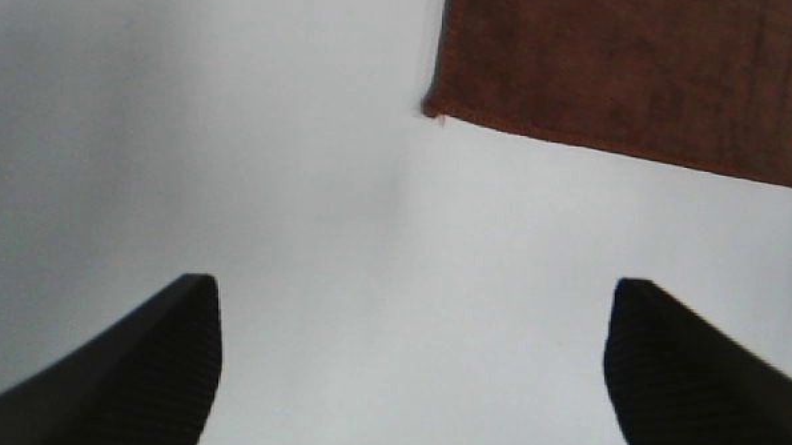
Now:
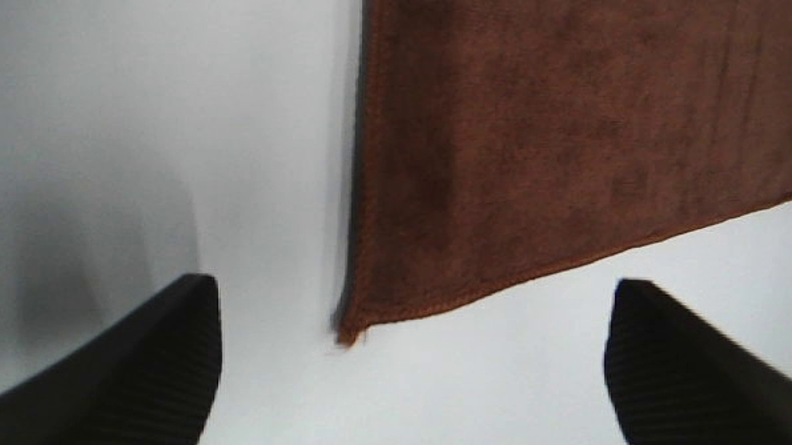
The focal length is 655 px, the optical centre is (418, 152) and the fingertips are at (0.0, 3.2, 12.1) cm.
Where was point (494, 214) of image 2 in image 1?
[547, 74]
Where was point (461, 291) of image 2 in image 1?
[517, 123]
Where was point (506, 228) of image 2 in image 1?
[556, 91]
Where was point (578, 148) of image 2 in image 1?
[620, 52]
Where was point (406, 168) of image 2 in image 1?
[482, 9]
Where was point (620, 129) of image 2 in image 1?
[658, 52]
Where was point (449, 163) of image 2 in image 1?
[514, 17]
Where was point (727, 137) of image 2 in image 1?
[764, 104]
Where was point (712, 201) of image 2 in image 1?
[750, 157]
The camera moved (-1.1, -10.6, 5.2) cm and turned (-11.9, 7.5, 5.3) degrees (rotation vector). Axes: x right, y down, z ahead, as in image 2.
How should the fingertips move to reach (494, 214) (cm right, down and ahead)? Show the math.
Match in image 1: (547, 74)
Lens distortion: small
Without the rotation = (547, 74) rotated by (11.9, -7.5, -5.3) degrees = (449, -75)
Shift in y = -75 - 214 = -289 px
Pixels from centre = -75 - 152 = -227 px
Depth = (focal length * move down - pixels from centre * move ahead) / shift = (655 * (-10.6) - (-227) * 5.2) / (-289) = (-6943 - (-1180.4)) / (-289) = -5762.6 / (-289) = 19.9 cm
Right of the camera = (x - centre x) * depth / focal length = (494 - 418) * 19.9 / 655 = 2.3 cm
Down from the camera = (y - centre y) * depth / focal length = (214 - 152) * 19.9 / 655 = 1.9 cm
Offset = (right, down, depth) - fingertips = (2.3, 1.9, 19.9) - (0.0, 3.2, 12.1) = (2.3, -1.3, 7.8) cm
Between the fingers? no
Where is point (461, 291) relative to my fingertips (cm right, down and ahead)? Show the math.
Match in image 1: (517, 123)
Lens distortion: small
Without the rotation = (517, 123) rotated by (11.9, -7.5, -5.3) degrees = (423, -21)
Shift in y = -21 - 291 = -312 px
Pixels from centre = -21 - 152 = -173 px
Depth = (focal length * move down - pixels from centre * move ahead) / shift = (655 * (-10.6) - (-173) * 5.2) / (-312) = (-6943 - (-899.6)) / (-312) = -6043.4 / (-312) = 19.4 cm
Right of the camera = (x - centre x) * depth / focal length = (461 - 418) * 19.4 / 655 = 1.3 cm
Down from the camera = (y - centre y) * depth / focal length = (291 - 152) * 19.4 / 655 = 4.1 cm
Offset = (right, down, depth) - fingertips = (1.3, 4.1, 19.4) - (0.0, 3.2, 12.1) = (1.3, 0.9, 7.3) cm
Between the fingers? no
